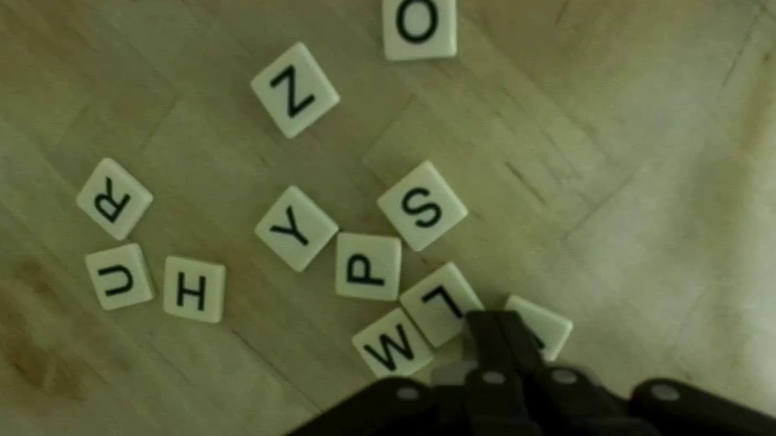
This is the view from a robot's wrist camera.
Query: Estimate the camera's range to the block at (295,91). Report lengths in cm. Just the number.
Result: 16.7
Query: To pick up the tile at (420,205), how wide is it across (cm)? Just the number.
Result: 1.8
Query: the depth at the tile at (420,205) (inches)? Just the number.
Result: 6.6
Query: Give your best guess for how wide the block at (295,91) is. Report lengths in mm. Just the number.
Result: 19
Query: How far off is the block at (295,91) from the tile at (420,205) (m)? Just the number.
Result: 0.047
